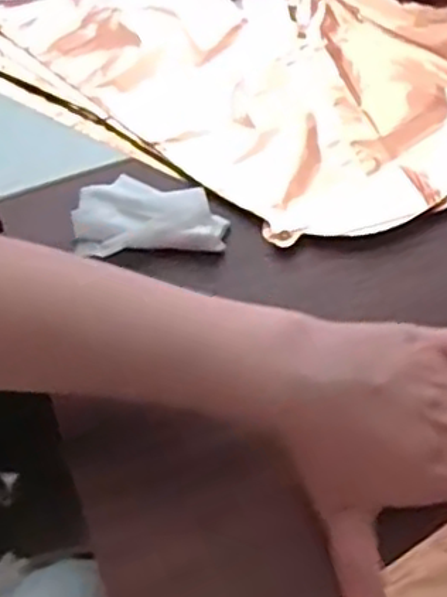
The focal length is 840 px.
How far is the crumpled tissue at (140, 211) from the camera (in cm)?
44.3
